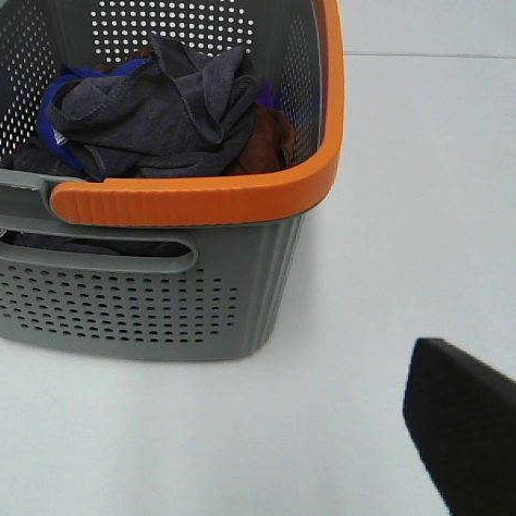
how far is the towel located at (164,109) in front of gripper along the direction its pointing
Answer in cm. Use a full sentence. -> Looking down the gripper's axis, the fingertips are behind the towel located at (164,109) by 31.0 centimeters.
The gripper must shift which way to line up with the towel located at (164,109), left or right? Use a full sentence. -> The towel located at (164,109) is positioned to the gripper's left.
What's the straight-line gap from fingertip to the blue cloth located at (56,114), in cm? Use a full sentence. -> The blue cloth located at (56,114) lies roughly 32.5 centimeters from the fingertips.
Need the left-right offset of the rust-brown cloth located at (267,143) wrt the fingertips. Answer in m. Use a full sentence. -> The off-center distance of the rust-brown cloth located at (267,143) from the gripper centerline is 0.066 meters right.
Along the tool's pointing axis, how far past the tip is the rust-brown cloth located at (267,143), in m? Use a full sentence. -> Moving straight along its axis, the tool tip reaches the level of the rust-brown cloth located at (267,143) after 0.347 meters.
